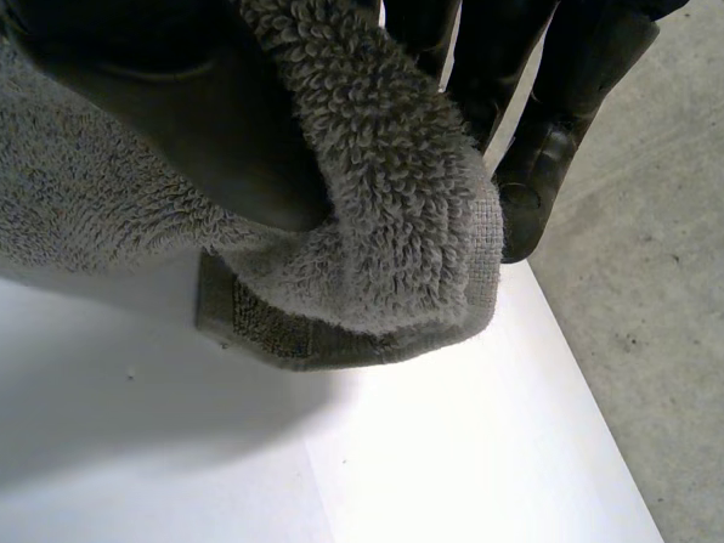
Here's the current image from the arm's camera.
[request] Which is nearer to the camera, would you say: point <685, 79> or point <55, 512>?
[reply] point <55, 512>
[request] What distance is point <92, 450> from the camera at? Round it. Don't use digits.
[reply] fifteen centimetres
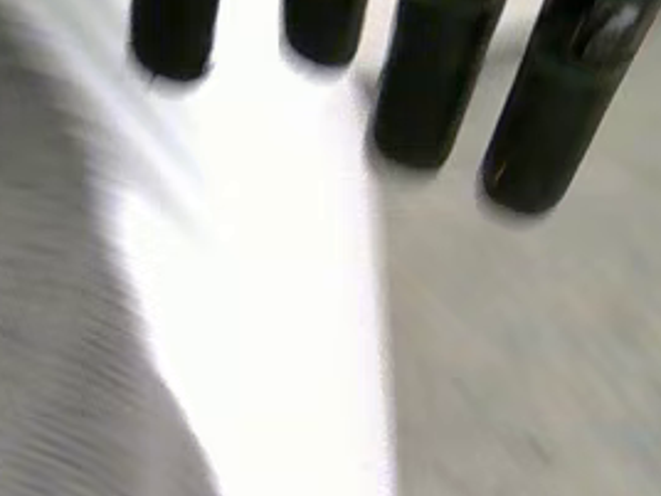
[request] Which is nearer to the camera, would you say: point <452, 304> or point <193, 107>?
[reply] point <193, 107>
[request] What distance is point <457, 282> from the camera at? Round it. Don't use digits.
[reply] seventy-eight centimetres
